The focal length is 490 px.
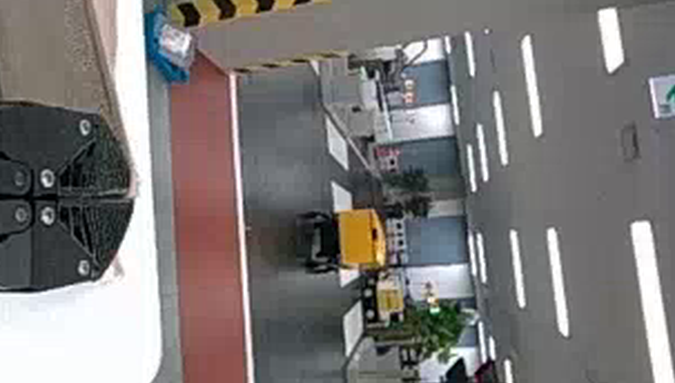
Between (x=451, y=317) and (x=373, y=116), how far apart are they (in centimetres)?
390.5

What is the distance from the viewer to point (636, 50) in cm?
352.4

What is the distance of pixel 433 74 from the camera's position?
11.937 meters

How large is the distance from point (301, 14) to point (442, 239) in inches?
415.21

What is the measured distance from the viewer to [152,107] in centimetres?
211.3

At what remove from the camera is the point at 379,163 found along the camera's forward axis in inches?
486.09

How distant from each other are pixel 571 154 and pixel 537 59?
1.494 metres

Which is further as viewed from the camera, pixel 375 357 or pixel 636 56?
pixel 375 357

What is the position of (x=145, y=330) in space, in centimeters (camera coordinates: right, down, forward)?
(-20.5, 14.9, 49.8)

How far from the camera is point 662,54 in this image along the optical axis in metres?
3.179

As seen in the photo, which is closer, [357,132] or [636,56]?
[636,56]

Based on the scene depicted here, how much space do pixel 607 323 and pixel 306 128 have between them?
3506 mm

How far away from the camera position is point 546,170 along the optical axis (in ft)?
20.071

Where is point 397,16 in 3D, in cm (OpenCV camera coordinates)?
(30.1, -89.5, 251.0)

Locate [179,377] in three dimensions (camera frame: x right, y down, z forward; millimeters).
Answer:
(-699, 821, 2067)

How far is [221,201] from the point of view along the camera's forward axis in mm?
2813

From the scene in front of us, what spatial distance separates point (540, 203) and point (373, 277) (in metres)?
3.518

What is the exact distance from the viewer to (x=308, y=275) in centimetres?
486.5

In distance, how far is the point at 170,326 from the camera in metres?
2.051

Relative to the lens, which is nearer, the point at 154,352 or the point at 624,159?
the point at 154,352

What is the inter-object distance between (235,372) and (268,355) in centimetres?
62.9

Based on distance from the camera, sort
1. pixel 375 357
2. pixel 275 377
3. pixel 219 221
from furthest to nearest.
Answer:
pixel 375 357
pixel 275 377
pixel 219 221

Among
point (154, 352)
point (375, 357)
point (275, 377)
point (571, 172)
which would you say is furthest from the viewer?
point (375, 357)
